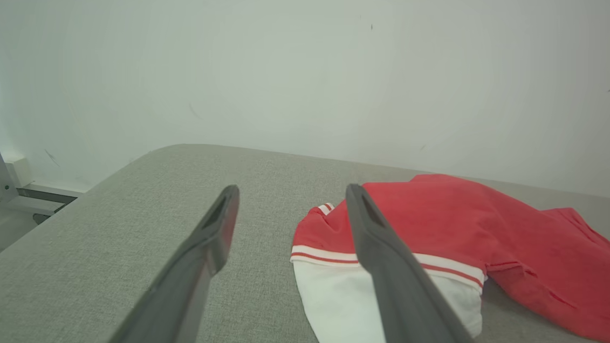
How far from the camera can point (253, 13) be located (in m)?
0.56

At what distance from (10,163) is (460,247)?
1133 mm

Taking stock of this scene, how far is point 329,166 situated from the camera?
0.46 metres

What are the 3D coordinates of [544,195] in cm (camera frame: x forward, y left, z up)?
(47.1, -42.2, -4.2)

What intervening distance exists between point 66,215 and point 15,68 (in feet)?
2.21

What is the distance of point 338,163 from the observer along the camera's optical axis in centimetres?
48.4

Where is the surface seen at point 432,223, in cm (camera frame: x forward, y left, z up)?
(24.7, -11.8, -4.8)

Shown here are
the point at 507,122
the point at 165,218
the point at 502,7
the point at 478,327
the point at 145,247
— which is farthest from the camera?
the point at 507,122

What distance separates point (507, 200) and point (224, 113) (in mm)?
583

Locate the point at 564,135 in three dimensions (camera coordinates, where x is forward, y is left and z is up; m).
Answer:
(0.641, -0.620, 0.087)

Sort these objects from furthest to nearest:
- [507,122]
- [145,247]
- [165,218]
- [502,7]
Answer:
[507,122] → [502,7] → [165,218] → [145,247]

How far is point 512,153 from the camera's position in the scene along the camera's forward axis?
2.184 ft

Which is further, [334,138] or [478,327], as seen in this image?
[334,138]

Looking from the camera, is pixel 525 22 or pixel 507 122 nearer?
pixel 525 22

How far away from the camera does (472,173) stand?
0.69 meters

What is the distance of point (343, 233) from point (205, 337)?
153 millimetres

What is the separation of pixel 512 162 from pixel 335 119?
45.6 centimetres

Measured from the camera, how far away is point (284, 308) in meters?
0.22

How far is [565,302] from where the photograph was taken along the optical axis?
0.24 meters

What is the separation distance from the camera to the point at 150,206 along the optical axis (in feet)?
1.04

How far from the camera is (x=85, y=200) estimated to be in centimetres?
32.3

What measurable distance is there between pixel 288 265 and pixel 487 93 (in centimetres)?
61.6
